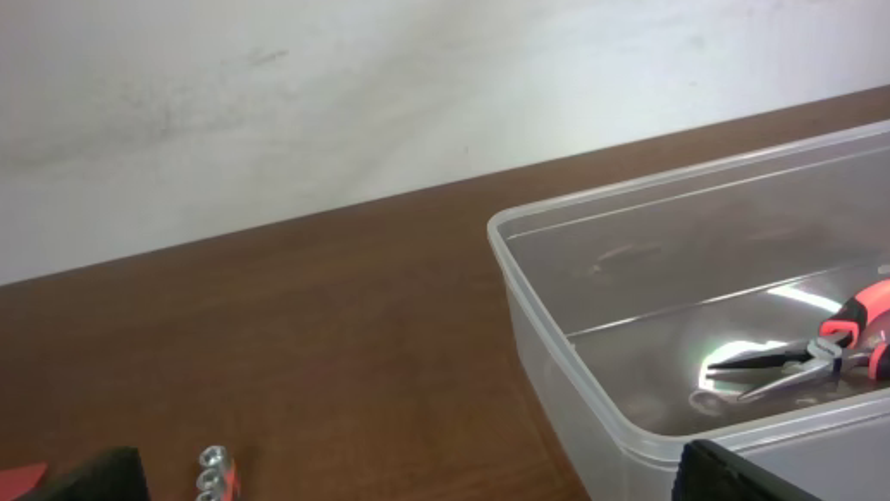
(1) If the goal is to get the container at (679,267) farther from the photo's vertical midline, should I tap its left or right side?
Solution: left
(2) Where would you grab the container at (679,267), its left or right side, to pull it out toward the nearest side edge of the image?
Solution: right
(3) Turn this picture through a full turn: is the pliers at (816,358) then on the right or left of it?
Solution: right
